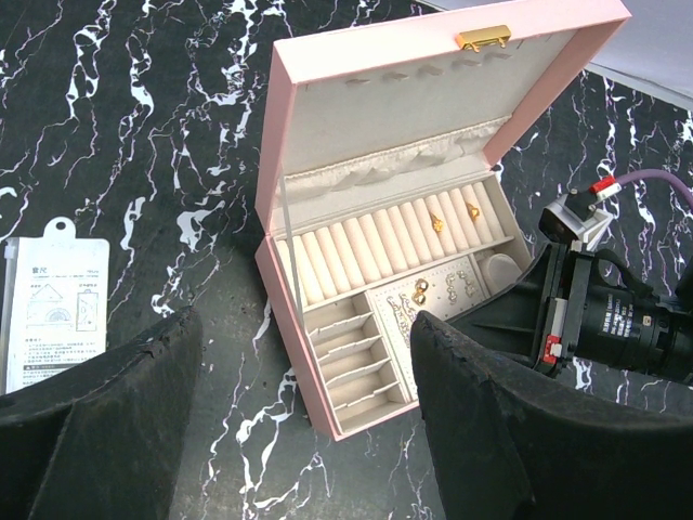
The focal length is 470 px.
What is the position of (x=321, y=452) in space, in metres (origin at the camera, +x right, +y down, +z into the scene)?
(-0.024, 0.178, 0.430)

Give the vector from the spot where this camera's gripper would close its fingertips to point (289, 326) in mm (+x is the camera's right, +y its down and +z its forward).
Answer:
(-35, 38, 249)

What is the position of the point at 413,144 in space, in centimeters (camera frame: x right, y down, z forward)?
(5.2, -9.1, 37.5)

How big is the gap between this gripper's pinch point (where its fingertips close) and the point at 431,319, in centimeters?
4.0

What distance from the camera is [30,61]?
16.46 inches

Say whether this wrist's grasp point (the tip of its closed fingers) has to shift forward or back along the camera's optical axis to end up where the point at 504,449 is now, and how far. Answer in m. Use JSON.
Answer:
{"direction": "back", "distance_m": 0.068}

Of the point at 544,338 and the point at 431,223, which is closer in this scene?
the point at 544,338

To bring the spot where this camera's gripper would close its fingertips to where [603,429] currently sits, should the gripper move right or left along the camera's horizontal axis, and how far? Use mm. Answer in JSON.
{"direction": "right", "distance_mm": 43}

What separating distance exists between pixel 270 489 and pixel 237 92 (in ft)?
1.262

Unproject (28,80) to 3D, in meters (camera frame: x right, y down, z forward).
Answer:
(-0.297, -0.168, 0.414)

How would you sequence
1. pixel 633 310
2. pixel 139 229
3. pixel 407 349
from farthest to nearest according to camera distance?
pixel 139 229
pixel 407 349
pixel 633 310

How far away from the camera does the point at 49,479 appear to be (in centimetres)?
6.1

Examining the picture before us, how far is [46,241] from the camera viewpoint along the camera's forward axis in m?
0.389

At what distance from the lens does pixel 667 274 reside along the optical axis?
1.970 ft

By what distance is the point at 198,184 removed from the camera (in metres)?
0.444

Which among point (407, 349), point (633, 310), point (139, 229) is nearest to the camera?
point (633, 310)

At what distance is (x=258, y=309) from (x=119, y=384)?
0.357m

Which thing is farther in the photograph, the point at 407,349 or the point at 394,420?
the point at 394,420

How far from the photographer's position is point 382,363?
38.6 centimetres

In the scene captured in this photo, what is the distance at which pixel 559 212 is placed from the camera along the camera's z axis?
1.296ft

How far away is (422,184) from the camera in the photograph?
0.431 m

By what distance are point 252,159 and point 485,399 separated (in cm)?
41.7

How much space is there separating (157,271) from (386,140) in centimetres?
23.4

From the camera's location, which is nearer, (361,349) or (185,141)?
(361,349)

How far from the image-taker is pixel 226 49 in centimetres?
48.2

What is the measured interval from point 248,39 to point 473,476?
50.2 centimetres

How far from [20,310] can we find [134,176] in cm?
15.3
